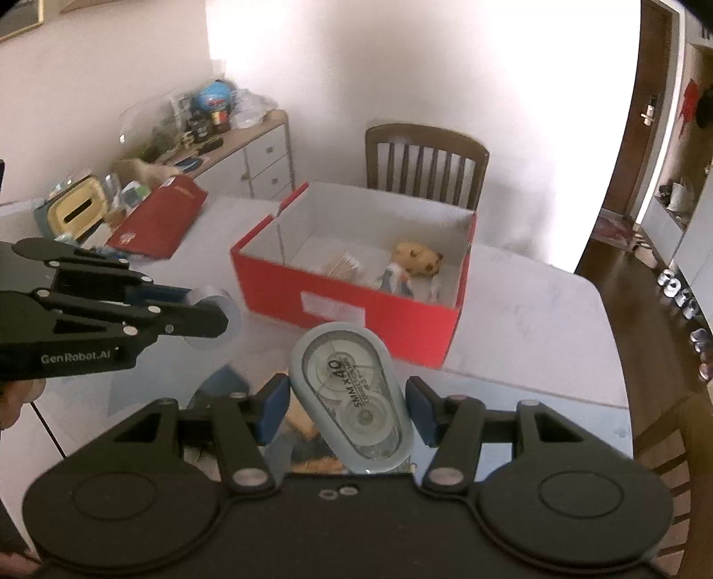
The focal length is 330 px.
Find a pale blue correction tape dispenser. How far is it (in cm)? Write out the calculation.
Pixel: (352, 397)
Endpoints: (308, 415), (399, 386)
Size in the image = √((399 - 308)² + (415 - 386)²) = 96 px
Actual size ≈ 4.0 cm
Depth = focal length × actual size / size in the image = 330 × 4.0 / 96 = 13.8 cm
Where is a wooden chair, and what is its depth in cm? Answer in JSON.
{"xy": [426, 161], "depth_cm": 111.8}
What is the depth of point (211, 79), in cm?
107.3
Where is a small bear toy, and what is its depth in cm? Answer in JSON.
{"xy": [415, 263], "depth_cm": 47.6}
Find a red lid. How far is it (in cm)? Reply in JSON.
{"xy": [156, 218], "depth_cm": 58.9}
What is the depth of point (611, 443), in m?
0.289
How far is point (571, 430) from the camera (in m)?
0.068
